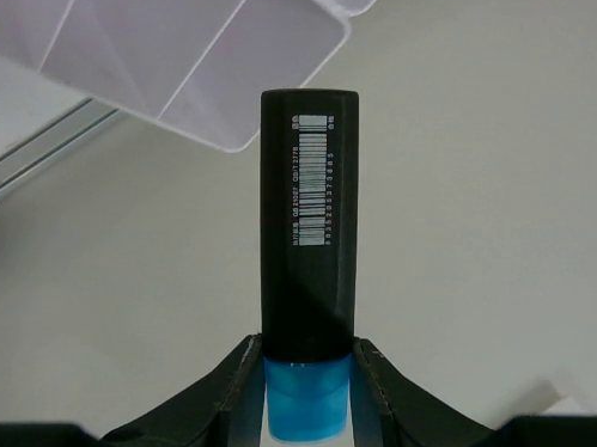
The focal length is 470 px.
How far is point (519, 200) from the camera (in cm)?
43.6
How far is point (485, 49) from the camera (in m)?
0.450
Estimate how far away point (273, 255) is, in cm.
12.4
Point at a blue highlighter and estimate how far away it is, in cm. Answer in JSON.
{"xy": [308, 157], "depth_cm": 11.3}
